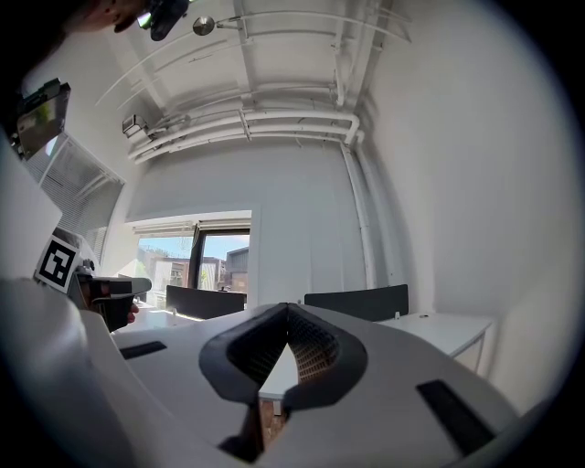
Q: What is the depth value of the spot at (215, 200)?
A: approx. 1.388m
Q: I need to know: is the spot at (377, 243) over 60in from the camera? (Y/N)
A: N
